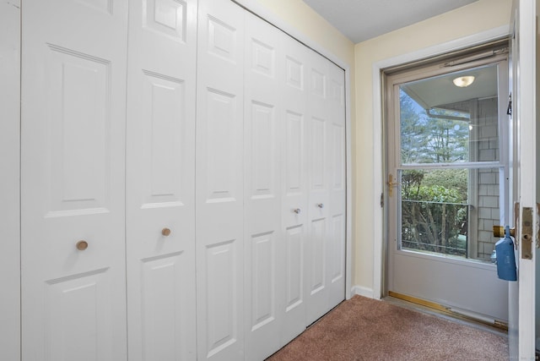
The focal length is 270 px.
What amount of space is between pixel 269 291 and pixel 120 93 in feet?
4.36

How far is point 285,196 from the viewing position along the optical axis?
1777mm

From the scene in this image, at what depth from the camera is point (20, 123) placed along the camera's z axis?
83 cm

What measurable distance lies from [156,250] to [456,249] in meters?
2.30

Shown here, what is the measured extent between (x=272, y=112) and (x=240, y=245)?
32.3 inches

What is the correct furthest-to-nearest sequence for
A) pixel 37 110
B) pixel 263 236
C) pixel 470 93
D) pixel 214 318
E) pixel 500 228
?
pixel 470 93 → pixel 263 236 → pixel 214 318 → pixel 500 228 → pixel 37 110

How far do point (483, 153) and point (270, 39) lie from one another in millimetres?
1817

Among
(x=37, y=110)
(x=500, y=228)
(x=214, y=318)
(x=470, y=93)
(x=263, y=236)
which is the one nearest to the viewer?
(x=37, y=110)

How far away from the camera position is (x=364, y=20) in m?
2.17

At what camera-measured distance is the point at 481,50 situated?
204 centimetres

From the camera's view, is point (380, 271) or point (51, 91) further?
point (380, 271)

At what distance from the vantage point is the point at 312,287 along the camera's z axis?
2.03m

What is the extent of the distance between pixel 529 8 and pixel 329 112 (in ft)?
4.68

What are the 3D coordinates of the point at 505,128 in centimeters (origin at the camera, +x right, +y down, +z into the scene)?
(173, -38, 198)

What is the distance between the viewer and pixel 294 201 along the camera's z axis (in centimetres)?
185

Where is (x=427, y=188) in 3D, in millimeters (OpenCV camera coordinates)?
(1370, 73, 2352)

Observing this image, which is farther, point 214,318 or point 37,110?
point 214,318

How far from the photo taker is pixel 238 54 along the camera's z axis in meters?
1.47

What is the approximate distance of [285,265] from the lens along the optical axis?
1.79m

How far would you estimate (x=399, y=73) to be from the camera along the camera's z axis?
2453 millimetres

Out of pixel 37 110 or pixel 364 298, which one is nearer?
pixel 37 110

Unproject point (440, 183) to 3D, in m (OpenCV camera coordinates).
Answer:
(1.44, 0.02, 2.29)

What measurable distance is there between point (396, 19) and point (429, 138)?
3.28 feet
